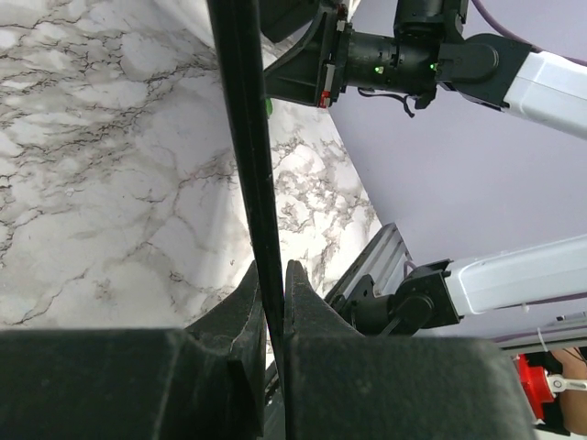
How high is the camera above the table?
about 25.7 centimeters
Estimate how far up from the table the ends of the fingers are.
about 16.5 centimeters
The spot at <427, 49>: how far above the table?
about 21.9 centimeters
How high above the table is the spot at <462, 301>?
about 15.7 centimeters
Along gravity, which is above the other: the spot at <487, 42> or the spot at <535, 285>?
the spot at <487, 42>
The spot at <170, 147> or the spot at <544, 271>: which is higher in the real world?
the spot at <544, 271>
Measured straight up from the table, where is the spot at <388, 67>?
about 18.0 centimeters
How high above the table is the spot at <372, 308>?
about 4.5 centimeters
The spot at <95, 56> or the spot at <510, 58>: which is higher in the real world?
the spot at <510, 58>
